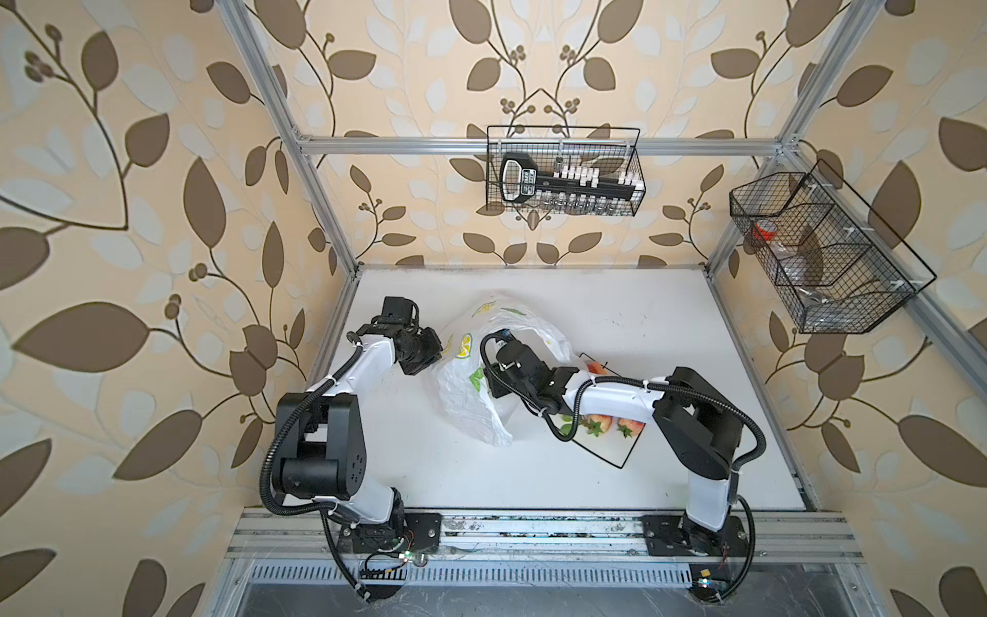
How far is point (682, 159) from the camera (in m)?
0.976
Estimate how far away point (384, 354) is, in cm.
61.9
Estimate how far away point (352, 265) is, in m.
1.251
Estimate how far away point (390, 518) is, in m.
0.654
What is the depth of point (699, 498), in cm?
59.1
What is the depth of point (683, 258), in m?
1.248
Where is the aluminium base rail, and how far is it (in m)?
(477, 548), 0.738 m
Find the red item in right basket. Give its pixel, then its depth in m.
(765, 229), 0.895 m
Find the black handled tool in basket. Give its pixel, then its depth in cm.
(521, 181), 86.2 cm
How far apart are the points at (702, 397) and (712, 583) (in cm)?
49.8
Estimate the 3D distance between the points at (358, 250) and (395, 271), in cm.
13.8
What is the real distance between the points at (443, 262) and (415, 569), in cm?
83.8
